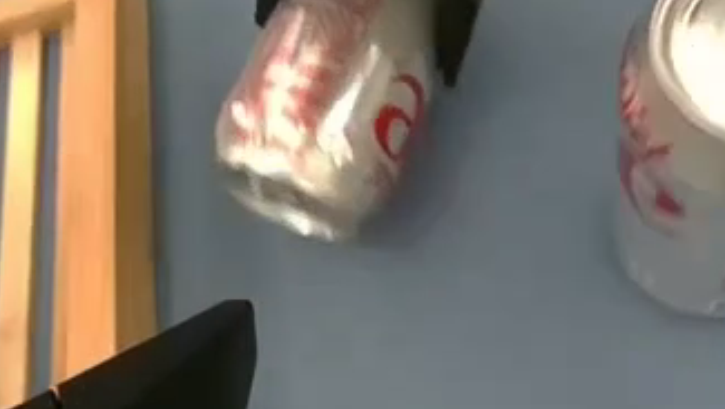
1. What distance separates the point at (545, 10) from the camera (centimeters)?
30.5 centimeters
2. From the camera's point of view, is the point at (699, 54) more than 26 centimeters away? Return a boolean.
False
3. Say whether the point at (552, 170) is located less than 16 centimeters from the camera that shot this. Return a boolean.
False
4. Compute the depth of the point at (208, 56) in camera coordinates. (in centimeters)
34.3 centimeters
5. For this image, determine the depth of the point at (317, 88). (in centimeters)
22.9 centimeters
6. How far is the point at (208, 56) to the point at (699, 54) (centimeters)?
24.4 centimeters
